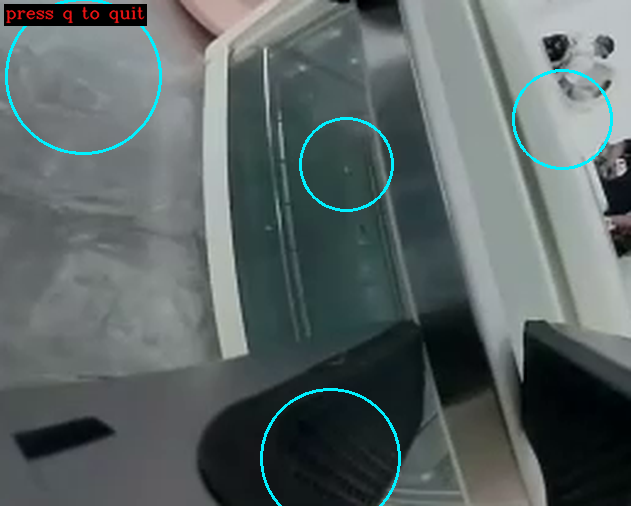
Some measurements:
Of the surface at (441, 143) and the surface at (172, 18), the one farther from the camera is the surface at (172, 18).
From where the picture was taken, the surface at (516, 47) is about 14.1 cm away.
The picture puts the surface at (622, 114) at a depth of 244.0 cm.
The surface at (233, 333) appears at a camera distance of 28.2 cm.
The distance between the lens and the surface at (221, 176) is 29.2 cm.
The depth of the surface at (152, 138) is 29.6 cm.
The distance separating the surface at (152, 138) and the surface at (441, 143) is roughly 26.4 cm.
